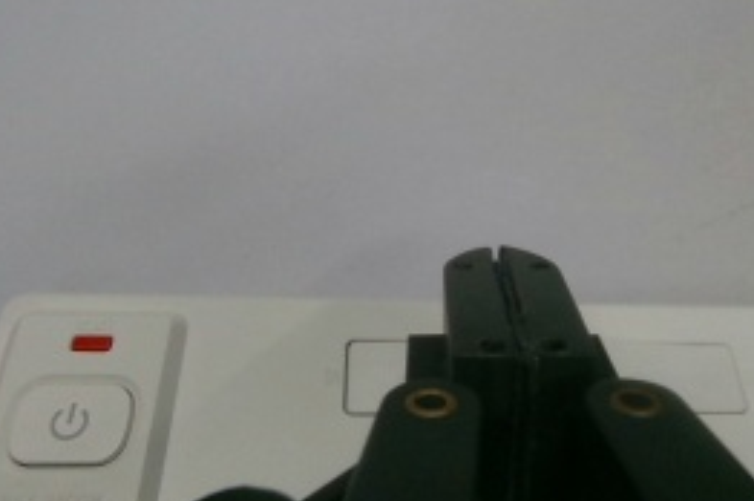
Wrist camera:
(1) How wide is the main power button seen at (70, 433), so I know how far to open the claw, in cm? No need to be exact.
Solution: 2 cm
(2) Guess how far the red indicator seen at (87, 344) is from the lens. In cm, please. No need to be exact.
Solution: 11 cm
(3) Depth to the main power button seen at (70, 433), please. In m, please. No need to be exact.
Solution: 0.10 m
